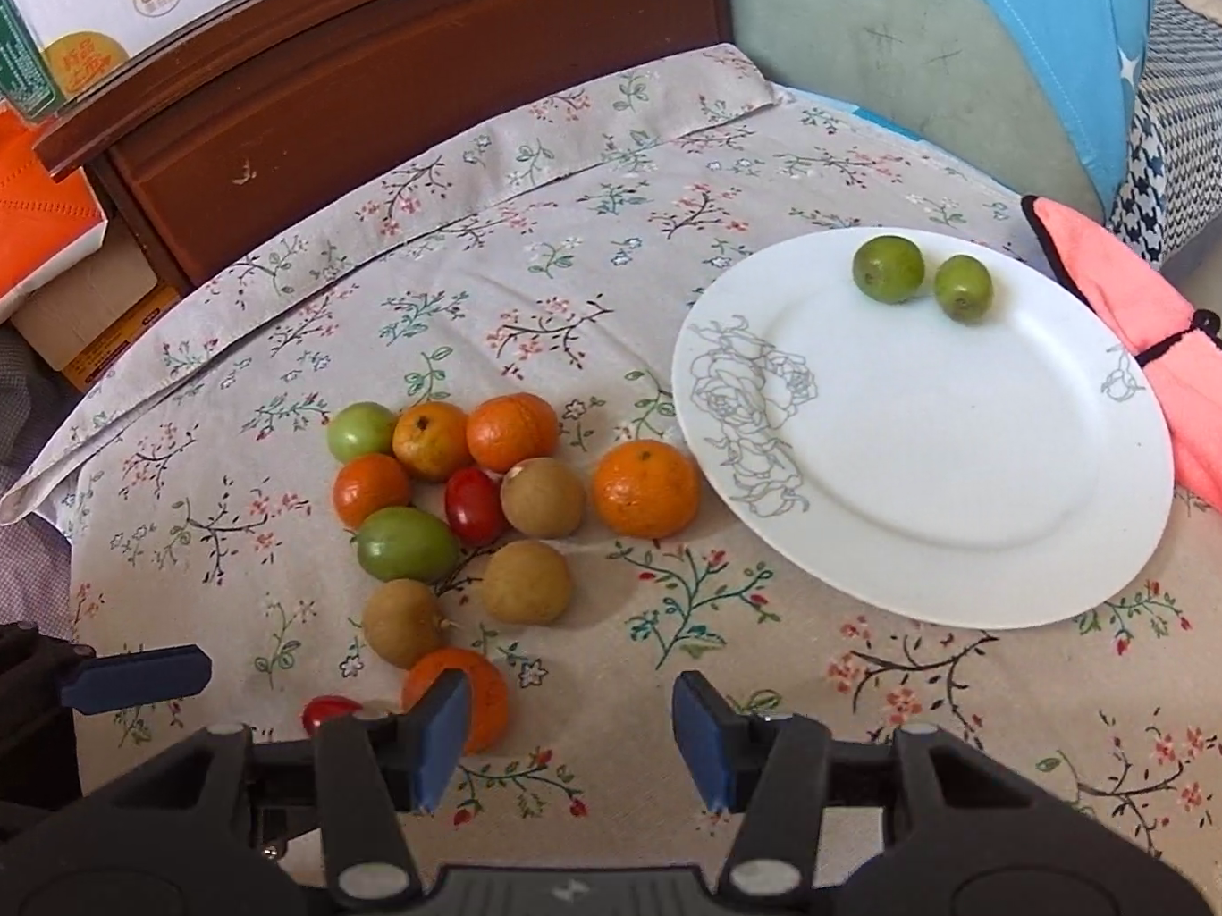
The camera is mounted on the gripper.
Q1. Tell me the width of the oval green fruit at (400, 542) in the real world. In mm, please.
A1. approx. 25 millimeters

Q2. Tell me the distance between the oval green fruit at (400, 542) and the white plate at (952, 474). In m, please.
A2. approx. 0.194 meters

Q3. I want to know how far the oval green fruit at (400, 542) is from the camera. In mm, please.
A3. approx. 219 millimeters

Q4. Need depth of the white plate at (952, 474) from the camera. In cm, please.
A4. approx. 20.8 centimeters

